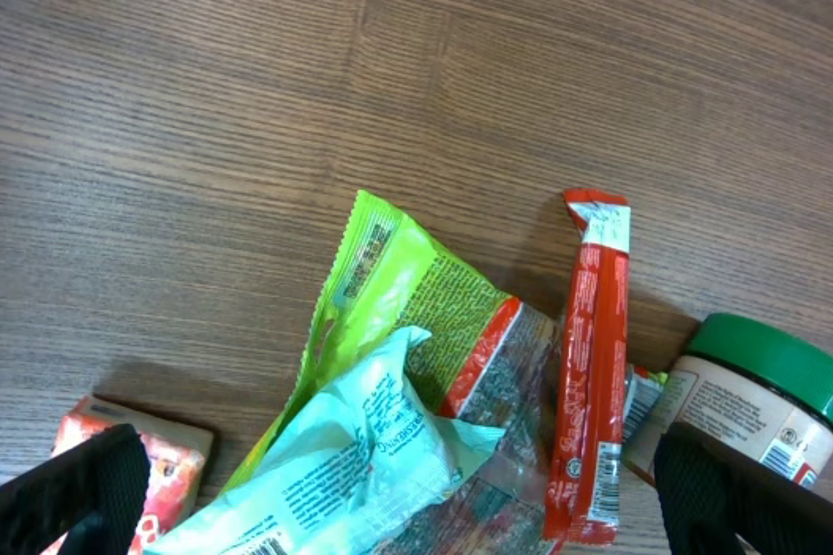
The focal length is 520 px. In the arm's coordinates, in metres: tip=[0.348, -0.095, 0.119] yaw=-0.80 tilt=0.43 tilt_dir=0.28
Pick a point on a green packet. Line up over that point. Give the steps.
Green packet: pixel (400, 283)
Going straight down, the gripper lands at: (341, 330)
Offset right in the image ≈ 0.024 m
Offset up in the image ≈ 0.019 m
Image right, in the arm's axes = (cos(yaw), sin(yaw)) = (cos(-0.80), sin(-0.80)) = (0.697, -0.717)
Image up, in the arm's axes = (-sin(yaw), cos(yaw)) = (0.717, 0.697)
Move = offset right * image right + offset up * image up = 0.024 * (0.697, -0.717) + 0.019 * (0.717, 0.697) = (0.030, -0.004) m
Target = tip + move = (0.348, -0.095) + (0.030, -0.004) = (0.378, -0.099) m
Length of the move = sqrt(0.030^2 + (-0.004)^2) = 0.030 m
Lined up already (within 0.02 m)? 0.030 >= 0.02, so no
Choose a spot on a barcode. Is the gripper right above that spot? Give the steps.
Barcode: pixel (604, 506)
Going straight down, the gripper lands at: (341, 330)
Offset right in the image ≈ 0.104 m
Offset up in the image ≈ -0.071 m
Image right, in the arm's axes = (cos(yaw), sin(yaw)) = (cos(-0.80), sin(-0.80)) = (0.697, -0.717)
Image up, in the arm's axes = (-sin(yaw), cos(yaw)) = (0.717, 0.697)
Move = offset right * image right + offset up * image up = 0.104 * (0.697, -0.717) + (-0.071) * (0.717, 0.697) = (0.022, -0.124) m
Target = tip + move = (0.348, -0.095) + (0.022, -0.124) = (0.370, -0.219) m
Length of the move = sqrt(0.022^2 + (-0.124)^2) = 0.126 m
Lined up (within 0.02 m)? 0.126 >= 0.02, so no
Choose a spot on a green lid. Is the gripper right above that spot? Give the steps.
Green lid: pixel (742, 342)
Going straight down, the gripper lands at: (341, 330)
Offset right in the image ≈ 0.168 m
Offset up in the image ≈ -0.005 m
Image right, in the arm's axes = (cos(yaw), sin(yaw)) = (cos(-0.80), sin(-0.80)) = (0.697, -0.717)
Image up, in the arm's axes = (-sin(yaw), cos(yaw)) = (0.717, 0.697)
Move = offset right * image right + offset up * image up = 0.168 * (0.697, -0.717) + (-0.005) * (0.717, 0.697) = (0.114, -0.124) m
Target = tip + move = (0.348, -0.095) + (0.114, -0.124) = (0.462, -0.219) m
Length of the move = sqrt(0.114^2 + (-0.124)^2) = 0.168 m
Lined up (within 0.02 m)? 0.168 >= 0.02, so no
